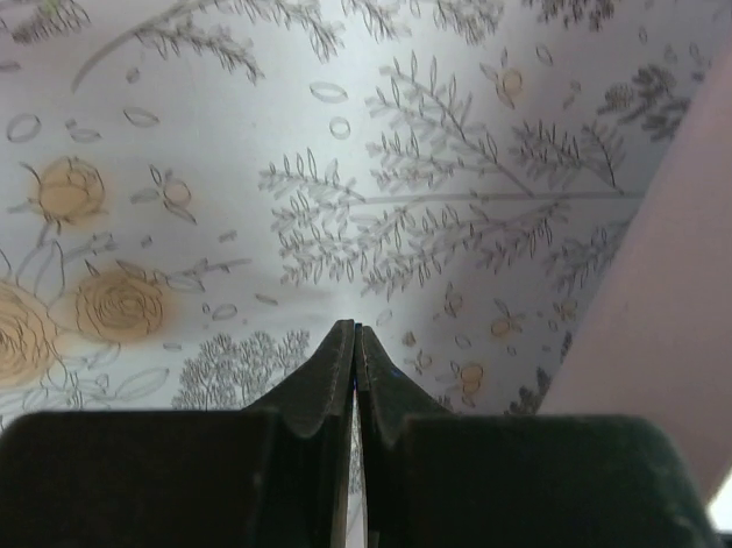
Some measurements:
Comparing how far the surface at (251, 375) and the surface at (189, 95) are from the camera, the nearer is the surface at (189, 95).
Comparing how far the surface at (276, 75) and the surface at (336, 230) are from the camera, the nearer is the surface at (276, 75).
Comparing how far the surface at (243, 263) and the surface at (484, 384) are from the camera, the nearer is the surface at (243, 263).
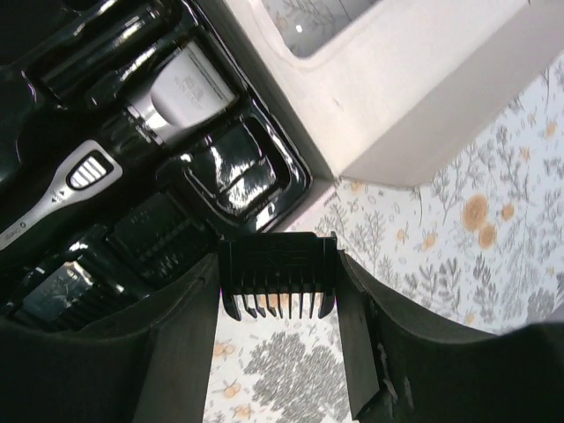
Comparing how far the surface at (140, 156) and the surface at (387, 304) are from the camera, the nearer is the surface at (387, 304).
Comparing how far the surface at (88, 19) and the surface at (473, 150) are from the camera, the nearer is the surface at (88, 19).
Comparing how far the surface at (344, 306) and the surface at (0, 169) are from the camera, the nearer is the surface at (344, 306).
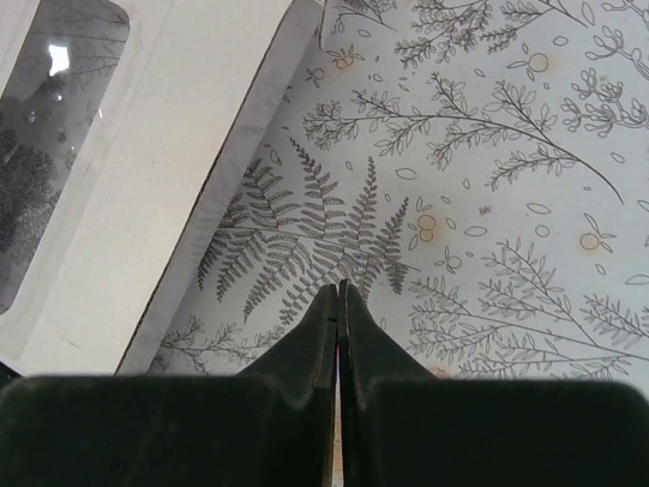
Comparing how far the surface at (161, 434) and the surface at (380, 341) are from the camera, the nearer is the surface at (161, 434).
Comparing how far the surface at (73, 61) and the surface at (416, 317) are from the camera, the nearer is the surface at (73, 61).
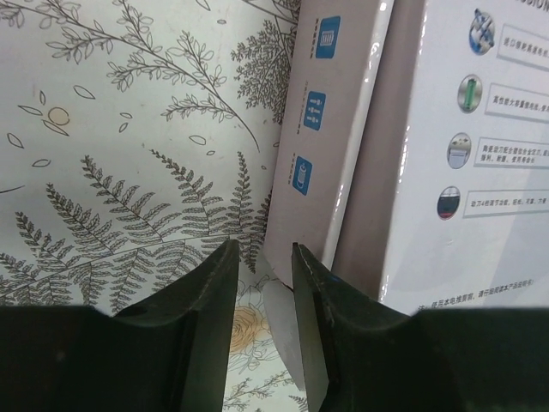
Comparing how far the surface at (153, 67) and the surface at (271, 255) are from the camera, the nearer is the surface at (153, 67).
Comparing how far the surface at (123, 139) and the surface at (393, 145) are from the camera, the nearer is the surface at (393, 145).
